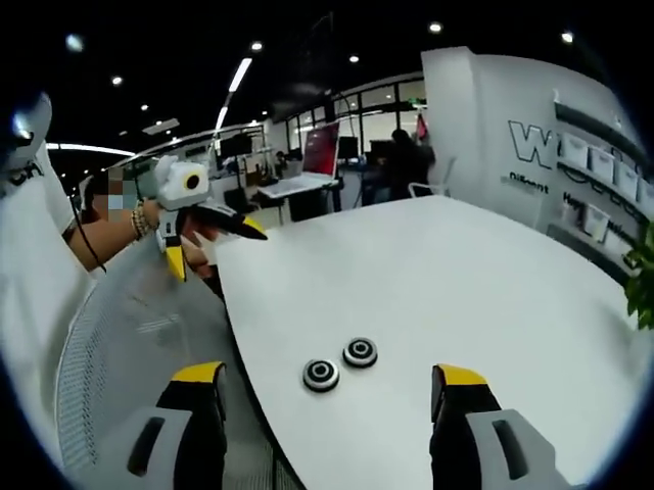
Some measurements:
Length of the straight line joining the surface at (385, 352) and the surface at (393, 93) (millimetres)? 3954 mm.
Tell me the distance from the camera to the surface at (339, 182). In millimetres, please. 848 mm.
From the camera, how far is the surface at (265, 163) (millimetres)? 4027 mm.
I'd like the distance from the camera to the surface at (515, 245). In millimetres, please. 520 mm.
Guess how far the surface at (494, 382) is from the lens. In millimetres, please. 190 mm.
